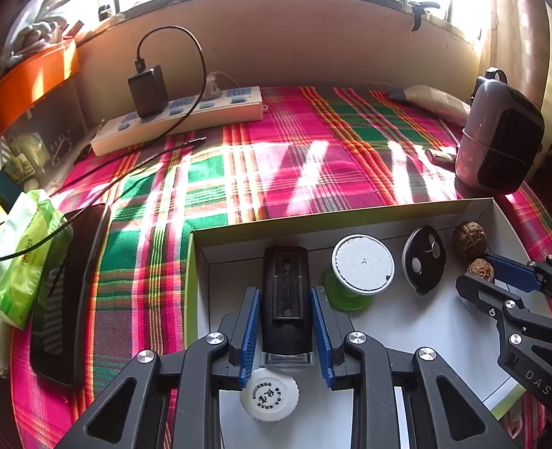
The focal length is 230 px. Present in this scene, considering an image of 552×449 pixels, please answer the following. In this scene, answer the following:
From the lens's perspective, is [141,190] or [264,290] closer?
[264,290]

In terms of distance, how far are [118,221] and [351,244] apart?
0.19 metres

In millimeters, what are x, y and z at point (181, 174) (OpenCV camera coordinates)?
(-91, -48, 208)

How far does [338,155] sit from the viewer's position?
0.22 m

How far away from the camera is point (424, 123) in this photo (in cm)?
29.7

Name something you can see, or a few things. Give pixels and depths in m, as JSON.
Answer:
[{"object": "green spool", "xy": [355, 276], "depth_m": 0.104}, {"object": "plaid cloth", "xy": [270, 166], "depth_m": 0.208}, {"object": "white tray", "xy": [406, 340], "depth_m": 0.109}, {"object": "white cap", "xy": [269, 394], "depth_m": 0.082}, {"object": "power strip", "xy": [197, 117], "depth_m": 0.255}, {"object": "black charger", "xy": [148, 91], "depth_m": 0.231}]

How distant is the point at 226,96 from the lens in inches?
10.79

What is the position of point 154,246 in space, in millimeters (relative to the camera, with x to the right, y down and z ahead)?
(-91, 16, 157)

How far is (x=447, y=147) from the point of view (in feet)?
0.83

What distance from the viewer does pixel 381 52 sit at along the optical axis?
33.9cm

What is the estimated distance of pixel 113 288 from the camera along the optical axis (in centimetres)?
13.5

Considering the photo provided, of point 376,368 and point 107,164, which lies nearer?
point 376,368

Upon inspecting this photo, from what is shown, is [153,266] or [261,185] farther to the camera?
[261,185]

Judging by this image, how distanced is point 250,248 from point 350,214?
0.06m

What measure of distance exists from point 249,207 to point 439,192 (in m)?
0.18

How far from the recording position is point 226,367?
6.6 centimetres

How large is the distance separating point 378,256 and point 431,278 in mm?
50

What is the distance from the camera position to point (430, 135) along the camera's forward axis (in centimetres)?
27.0
